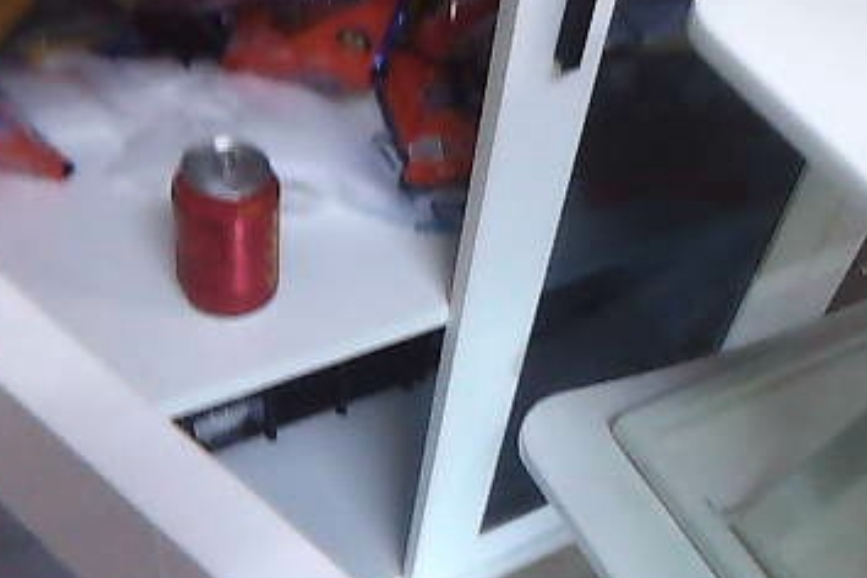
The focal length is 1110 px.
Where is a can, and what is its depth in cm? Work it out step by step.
Location: (226, 226)
Opposite edges: (226, 138), (226, 317)
Apparent size = 317 - 138 = 179 px
Physical size ≈ 12.0 cm
Distance from the camera = focal length · physical size / apparent size = 1110 · 12.0 / 179 = 74.4 cm
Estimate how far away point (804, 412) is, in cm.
93.1
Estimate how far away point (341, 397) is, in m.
1.199
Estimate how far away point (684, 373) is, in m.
0.933
